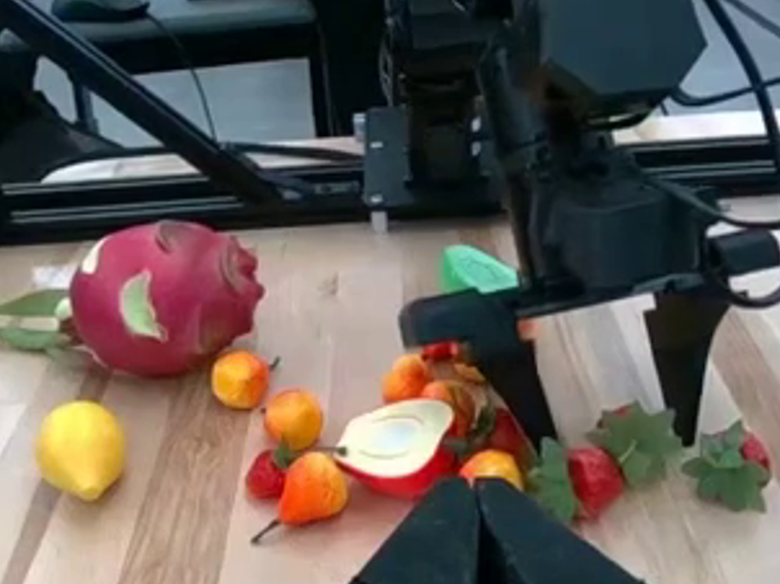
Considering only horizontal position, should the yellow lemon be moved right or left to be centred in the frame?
right

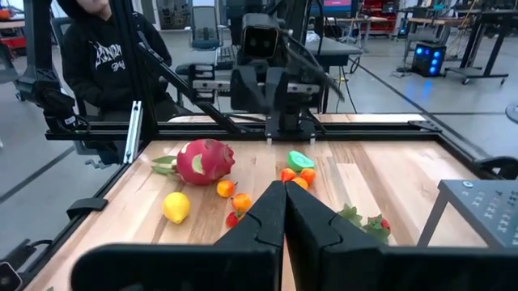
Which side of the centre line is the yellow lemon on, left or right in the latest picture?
left

